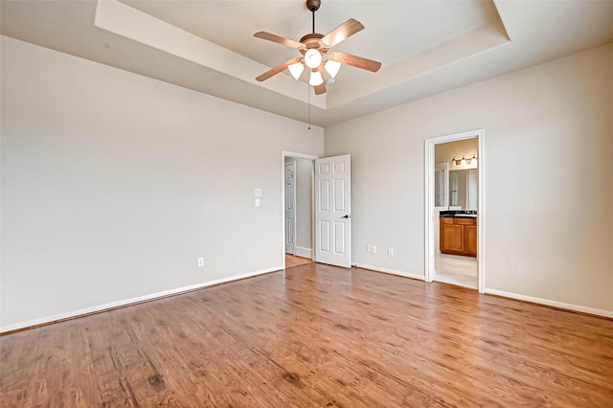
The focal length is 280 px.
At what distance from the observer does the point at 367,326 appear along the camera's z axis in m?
2.67

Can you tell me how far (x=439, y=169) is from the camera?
277 inches

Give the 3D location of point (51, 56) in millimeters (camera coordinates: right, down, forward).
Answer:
(-2588, -1501, 2799)

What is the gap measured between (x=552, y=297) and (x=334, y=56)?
3536mm

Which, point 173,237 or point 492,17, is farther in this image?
point 173,237

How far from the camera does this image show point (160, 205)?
11.6 ft

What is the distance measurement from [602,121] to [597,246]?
130 centimetres

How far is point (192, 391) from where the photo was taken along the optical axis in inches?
69.9

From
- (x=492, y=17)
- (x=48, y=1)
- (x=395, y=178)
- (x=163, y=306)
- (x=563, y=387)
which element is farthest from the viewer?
(x=395, y=178)

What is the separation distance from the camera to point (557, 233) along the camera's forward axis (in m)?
3.09

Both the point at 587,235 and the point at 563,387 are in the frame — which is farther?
the point at 587,235

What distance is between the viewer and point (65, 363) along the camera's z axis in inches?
82.9

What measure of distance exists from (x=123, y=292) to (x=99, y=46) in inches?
104

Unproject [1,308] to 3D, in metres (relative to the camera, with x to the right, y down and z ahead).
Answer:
(-2.84, 0.98, 2.57)

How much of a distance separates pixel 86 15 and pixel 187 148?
1.68 m

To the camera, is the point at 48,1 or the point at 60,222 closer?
the point at 48,1

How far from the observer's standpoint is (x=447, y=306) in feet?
10.4

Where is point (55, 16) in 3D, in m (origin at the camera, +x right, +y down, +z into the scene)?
(-2.12, -1.58, 2.33)

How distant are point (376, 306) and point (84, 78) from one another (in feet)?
13.5

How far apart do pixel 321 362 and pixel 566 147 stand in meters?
3.41

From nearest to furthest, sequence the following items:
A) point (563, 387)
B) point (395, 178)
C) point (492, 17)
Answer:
point (563, 387)
point (492, 17)
point (395, 178)

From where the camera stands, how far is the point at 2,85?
8.46ft

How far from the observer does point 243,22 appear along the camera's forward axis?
9.08 ft
